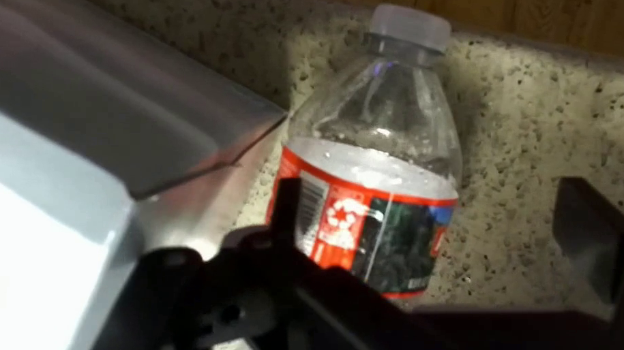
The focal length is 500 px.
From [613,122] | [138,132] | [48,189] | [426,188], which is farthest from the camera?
[613,122]

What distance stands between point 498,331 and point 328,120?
105 millimetres

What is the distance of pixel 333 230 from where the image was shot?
16.4 cm

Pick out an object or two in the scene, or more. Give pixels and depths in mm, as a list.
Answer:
- pale box [30, 69]: 116 mm
- red label [378, 178]: 164 mm

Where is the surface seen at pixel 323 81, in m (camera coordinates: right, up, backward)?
(0.005, 0.041, -0.218)

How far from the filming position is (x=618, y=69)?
0.653 ft

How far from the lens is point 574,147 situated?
0.681ft

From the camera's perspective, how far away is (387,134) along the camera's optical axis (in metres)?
0.170

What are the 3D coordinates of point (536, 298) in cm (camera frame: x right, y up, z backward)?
(10.1, -5.6, -22.3)

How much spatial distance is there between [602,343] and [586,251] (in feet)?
0.186

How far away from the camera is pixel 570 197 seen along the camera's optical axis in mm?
141

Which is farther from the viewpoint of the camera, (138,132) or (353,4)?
(353,4)

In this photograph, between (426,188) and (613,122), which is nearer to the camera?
(426,188)

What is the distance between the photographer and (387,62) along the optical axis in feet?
0.577

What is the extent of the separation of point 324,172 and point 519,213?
101 mm

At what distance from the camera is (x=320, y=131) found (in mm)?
179

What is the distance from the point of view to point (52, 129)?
0.098 metres

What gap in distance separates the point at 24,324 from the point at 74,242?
0.021m
